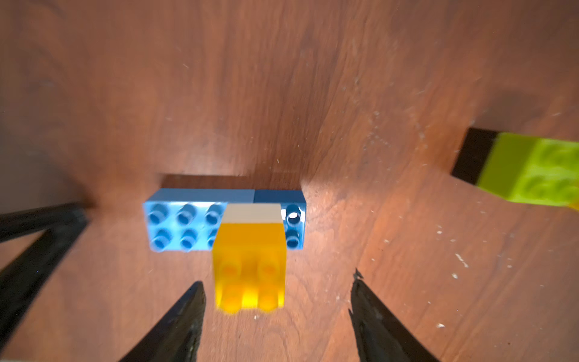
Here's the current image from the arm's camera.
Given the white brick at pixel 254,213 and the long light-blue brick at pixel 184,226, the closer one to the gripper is the white brick.
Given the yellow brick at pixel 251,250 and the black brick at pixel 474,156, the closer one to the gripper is the yellow brick.
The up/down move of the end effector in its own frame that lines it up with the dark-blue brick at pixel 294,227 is 0.8 centimeters up.
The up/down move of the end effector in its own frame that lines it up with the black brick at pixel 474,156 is 4.3 centimeters up.
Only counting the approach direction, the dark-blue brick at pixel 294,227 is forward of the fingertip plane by 3.7 centimeters.
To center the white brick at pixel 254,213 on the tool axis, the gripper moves 1.7 centimeters left and 2.3 centimeters up.
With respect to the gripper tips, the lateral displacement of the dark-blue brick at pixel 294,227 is 0.6 centimeters right.
